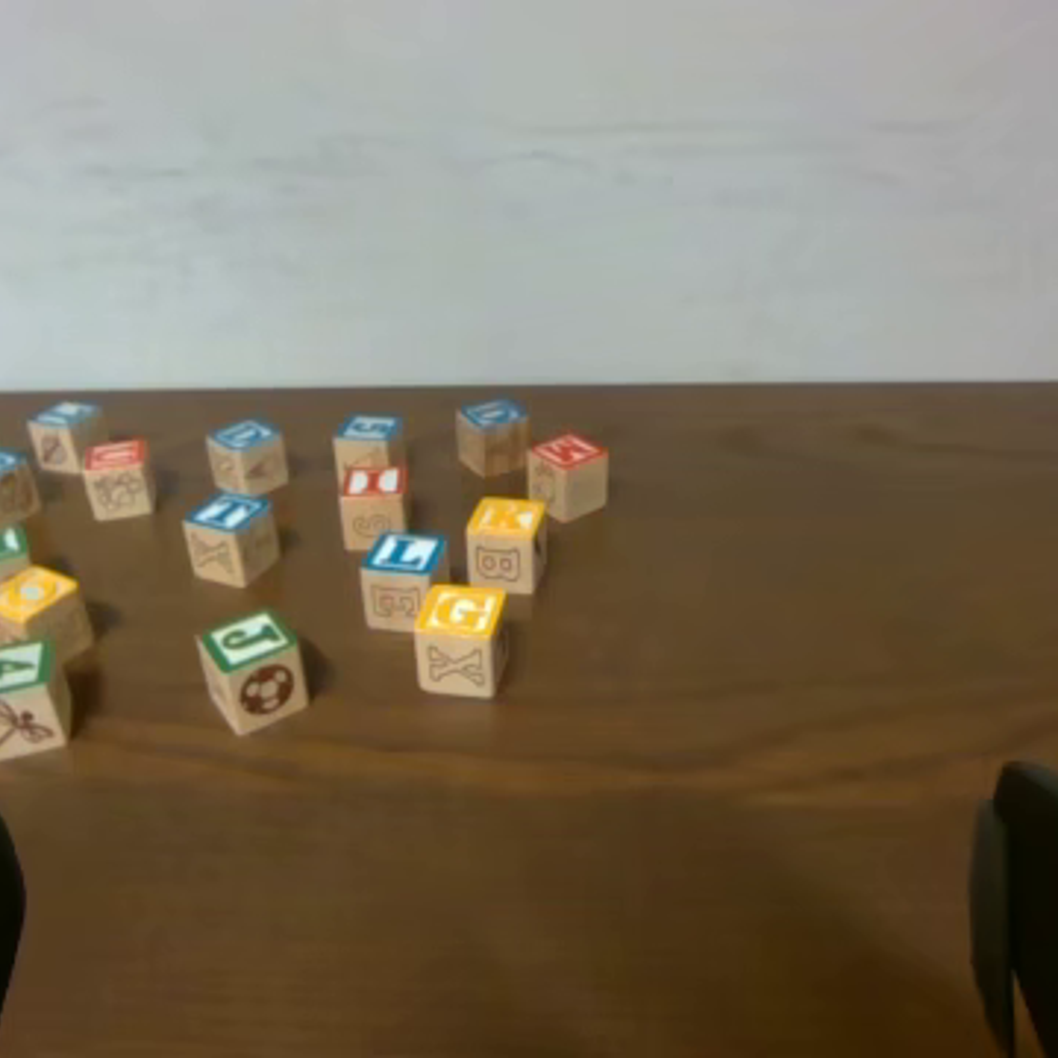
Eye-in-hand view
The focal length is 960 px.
breadth of the pale block at (245,648)	1.3 inches
